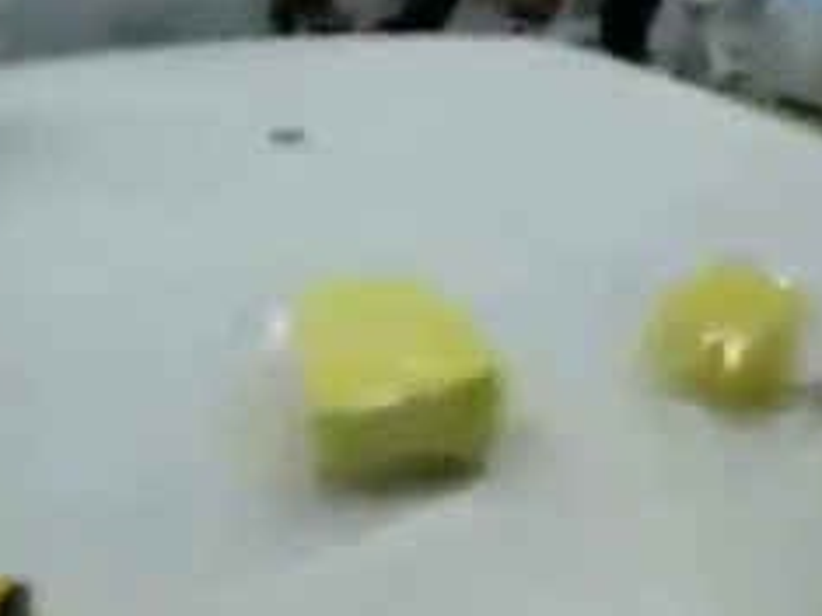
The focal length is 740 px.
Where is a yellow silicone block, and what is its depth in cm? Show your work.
Pixel: (397, 372)
Endpoints: (304, 389), (498, 363)
Apparent span = √((498 - 304)² + (389 - 363)²) = 196 px
True span ≈ 7.1 cm
Depth = focal length × true span / apparent span = 740 × 7.1 / 196 = 26.8 cm
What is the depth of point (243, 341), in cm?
34.5
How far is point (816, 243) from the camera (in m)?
0.524
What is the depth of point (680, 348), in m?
0.327
